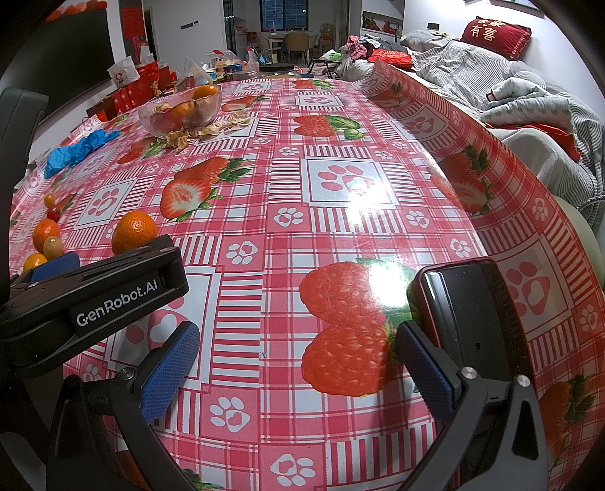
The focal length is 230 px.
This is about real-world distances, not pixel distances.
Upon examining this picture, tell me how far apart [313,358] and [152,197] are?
9.2cm

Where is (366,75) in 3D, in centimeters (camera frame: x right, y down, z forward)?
(30.4, -81.7, 80.2)

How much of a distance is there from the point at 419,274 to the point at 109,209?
0.435ft

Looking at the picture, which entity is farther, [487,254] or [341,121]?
[341,121]

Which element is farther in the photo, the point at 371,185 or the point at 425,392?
the point at 371,185

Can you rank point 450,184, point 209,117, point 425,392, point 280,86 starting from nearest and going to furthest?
point 425,392 < point 450,184 < point 209,117 < point 280,86

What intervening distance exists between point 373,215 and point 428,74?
109.3 cm

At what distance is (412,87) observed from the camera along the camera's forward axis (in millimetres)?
129

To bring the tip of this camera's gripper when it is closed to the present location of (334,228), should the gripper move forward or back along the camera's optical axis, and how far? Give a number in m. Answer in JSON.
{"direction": "back", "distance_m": 0.056}

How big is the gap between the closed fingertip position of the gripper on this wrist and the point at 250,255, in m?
0.073

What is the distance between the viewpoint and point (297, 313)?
5.7cm

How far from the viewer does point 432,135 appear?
11.2 cm

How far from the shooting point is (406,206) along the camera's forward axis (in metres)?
0.082

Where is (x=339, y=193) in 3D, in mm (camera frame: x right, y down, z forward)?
(15, -23, 84)

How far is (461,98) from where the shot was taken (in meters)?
0.566

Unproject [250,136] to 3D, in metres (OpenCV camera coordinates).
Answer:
(-0.027, -0.064, 0.115)

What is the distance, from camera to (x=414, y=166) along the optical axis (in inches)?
3.92

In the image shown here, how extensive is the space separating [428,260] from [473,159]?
0.072 metres

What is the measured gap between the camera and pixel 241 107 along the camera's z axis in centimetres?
15.2

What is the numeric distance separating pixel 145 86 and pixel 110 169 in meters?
1.239

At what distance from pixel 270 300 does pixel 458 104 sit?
86.9cm

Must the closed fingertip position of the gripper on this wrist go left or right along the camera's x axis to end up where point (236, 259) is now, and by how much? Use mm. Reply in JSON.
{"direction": "left", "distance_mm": 20}

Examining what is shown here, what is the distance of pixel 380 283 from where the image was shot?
0.062 m

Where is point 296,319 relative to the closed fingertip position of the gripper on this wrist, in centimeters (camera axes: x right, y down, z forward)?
(-0.2, -2.0, -7.3)

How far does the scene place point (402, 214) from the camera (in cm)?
7.9

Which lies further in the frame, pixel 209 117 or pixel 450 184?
pixel 209 117

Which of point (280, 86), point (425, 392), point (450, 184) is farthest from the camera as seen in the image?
point (280, 86)
